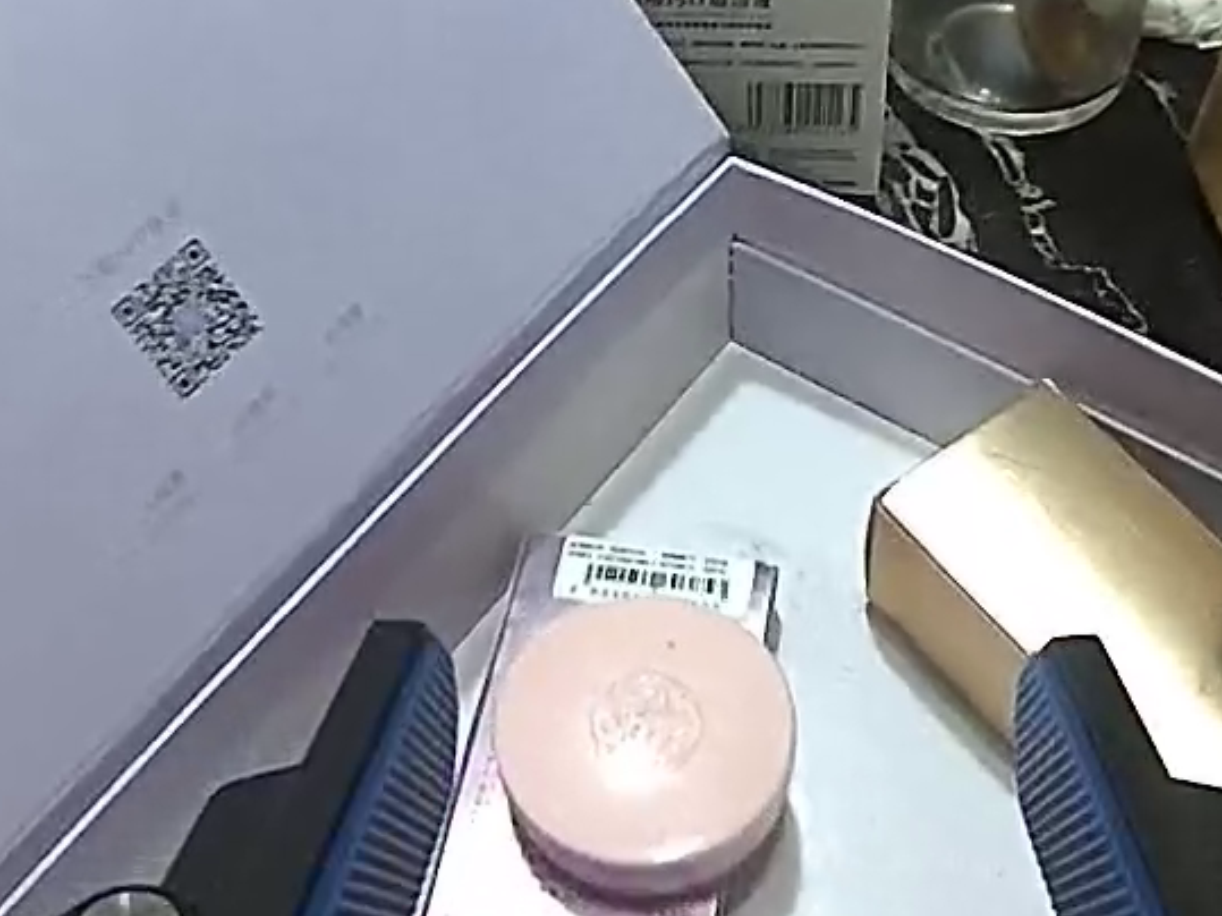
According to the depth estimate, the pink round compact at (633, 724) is 8.6 inches from the camera.
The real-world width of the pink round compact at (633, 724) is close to 1.9 inches.
